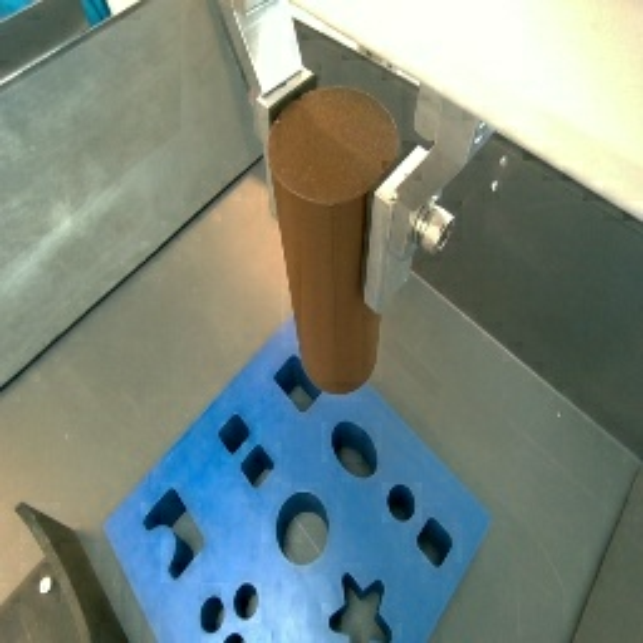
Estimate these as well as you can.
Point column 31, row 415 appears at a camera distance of 43.2 centimetres.
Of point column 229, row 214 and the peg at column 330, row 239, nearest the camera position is the peg at column 330, row 239.
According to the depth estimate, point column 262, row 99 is 12.7 centimetres from the camera.
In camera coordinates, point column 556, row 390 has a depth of 40.9 centimetres.
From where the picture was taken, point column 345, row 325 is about 15.1 centimetres away.
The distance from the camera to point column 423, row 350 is 44.0 centimetres.
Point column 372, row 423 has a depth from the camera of 35.3 centimetres.
